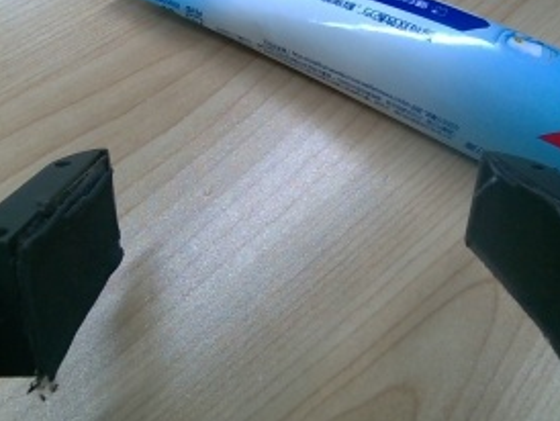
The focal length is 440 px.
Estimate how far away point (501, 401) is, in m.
0.112
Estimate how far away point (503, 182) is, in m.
0.085
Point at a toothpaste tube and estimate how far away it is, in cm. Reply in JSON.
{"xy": [499, 92], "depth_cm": 11.8}
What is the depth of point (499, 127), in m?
0.120
